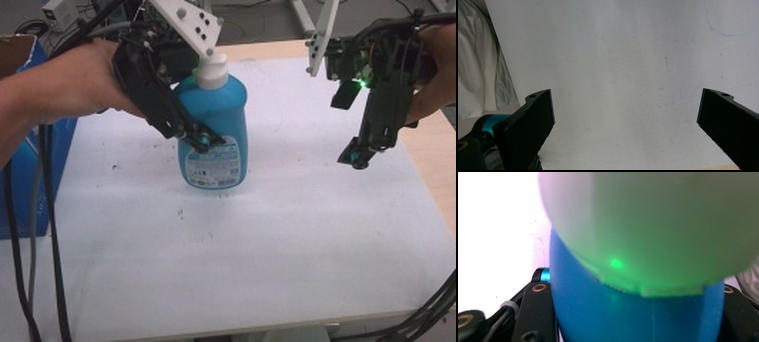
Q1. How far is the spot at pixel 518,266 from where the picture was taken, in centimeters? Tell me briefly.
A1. 25.5 cm or so.

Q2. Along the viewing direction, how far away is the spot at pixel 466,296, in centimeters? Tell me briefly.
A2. Somewhere near 24.2 cm.

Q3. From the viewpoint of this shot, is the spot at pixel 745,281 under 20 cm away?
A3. no

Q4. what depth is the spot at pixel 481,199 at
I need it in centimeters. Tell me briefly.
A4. Roughly 29.4 cm.

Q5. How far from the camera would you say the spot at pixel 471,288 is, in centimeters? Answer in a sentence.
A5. It's about 24.6 cm away.

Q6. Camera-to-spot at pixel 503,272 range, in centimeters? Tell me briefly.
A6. Roughly 25.2 cm.

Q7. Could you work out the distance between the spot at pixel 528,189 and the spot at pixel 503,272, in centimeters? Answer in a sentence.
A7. It's about 16.6 cm.

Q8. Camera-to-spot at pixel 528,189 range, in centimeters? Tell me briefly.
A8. Looks like 29.9 cm.

